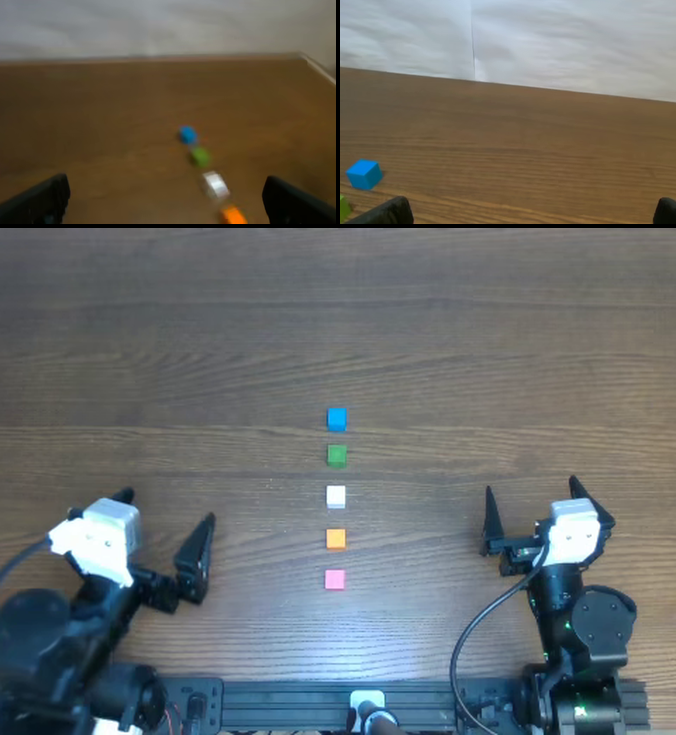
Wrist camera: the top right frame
How far ahead along the tool axis is the blue cube near <364, 174> from the TCP?
0.173 m
Test item: indicate whether the blue cube near <364, 174> is located left or right of the gripper.
Left
